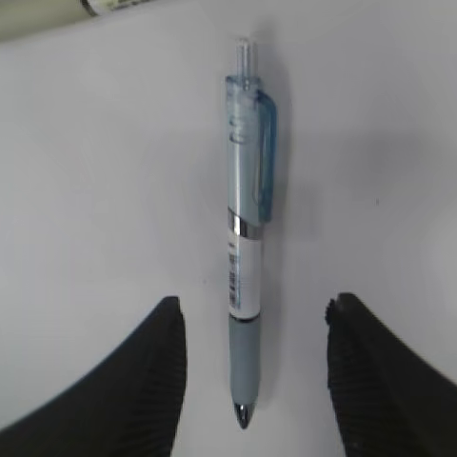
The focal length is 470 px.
- Up/down to aim the jaws at the pen at pixel <252, 109> (camera frame): Up.
